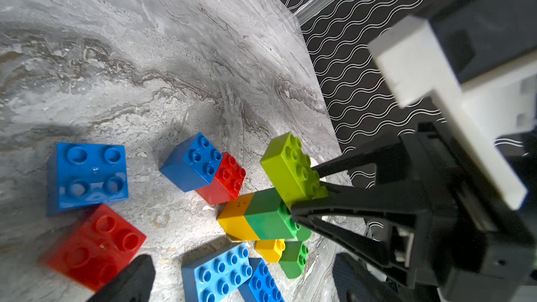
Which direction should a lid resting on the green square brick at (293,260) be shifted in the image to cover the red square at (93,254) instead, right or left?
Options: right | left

left

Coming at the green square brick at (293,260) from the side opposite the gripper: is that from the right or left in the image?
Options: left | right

right

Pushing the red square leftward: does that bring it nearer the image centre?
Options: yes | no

no

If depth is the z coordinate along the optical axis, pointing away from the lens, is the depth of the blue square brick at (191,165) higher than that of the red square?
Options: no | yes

yes

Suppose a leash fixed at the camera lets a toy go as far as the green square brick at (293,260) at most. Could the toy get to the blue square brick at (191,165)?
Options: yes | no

yes

